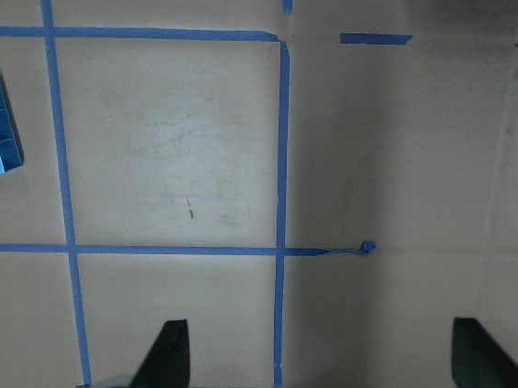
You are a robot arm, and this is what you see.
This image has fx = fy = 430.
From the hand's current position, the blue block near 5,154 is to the left.
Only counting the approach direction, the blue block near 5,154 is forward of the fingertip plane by 11.7 in.
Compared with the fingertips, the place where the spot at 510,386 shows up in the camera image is lower.
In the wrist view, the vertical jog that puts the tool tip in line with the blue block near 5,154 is 1.6 in up.
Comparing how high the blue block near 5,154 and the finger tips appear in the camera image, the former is higher.
